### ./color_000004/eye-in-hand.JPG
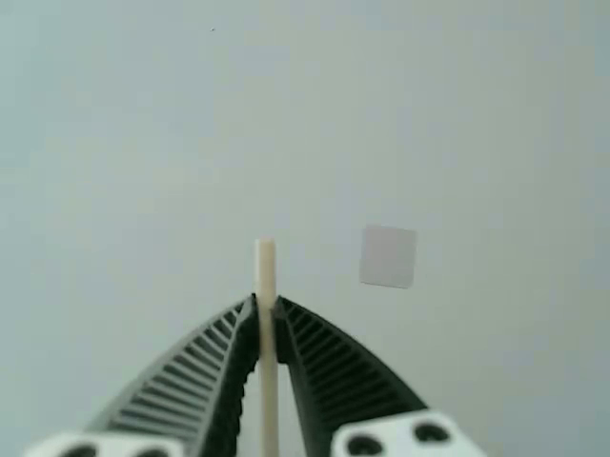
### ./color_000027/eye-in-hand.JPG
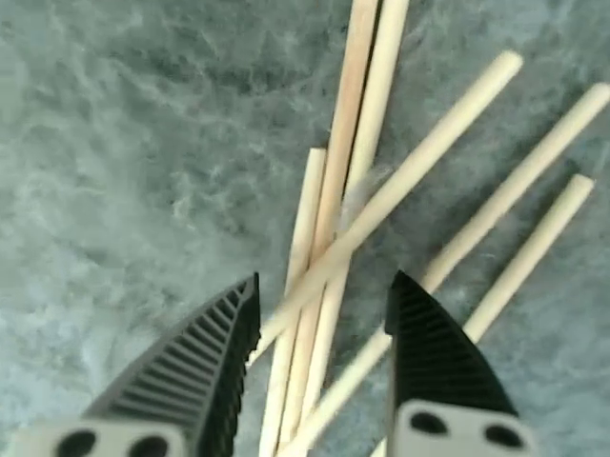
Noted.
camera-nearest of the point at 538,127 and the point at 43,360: the point at 538,127
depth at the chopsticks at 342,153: 10.9 cm
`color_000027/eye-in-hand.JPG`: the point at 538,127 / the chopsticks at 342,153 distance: 4.8 cm
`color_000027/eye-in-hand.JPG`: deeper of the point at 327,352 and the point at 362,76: the point at 327,352
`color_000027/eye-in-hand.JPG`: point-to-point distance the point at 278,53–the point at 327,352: 8.9 cm
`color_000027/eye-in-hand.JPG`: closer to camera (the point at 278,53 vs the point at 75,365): the point at 278,53
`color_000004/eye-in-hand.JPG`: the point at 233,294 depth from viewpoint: 37.4 cm
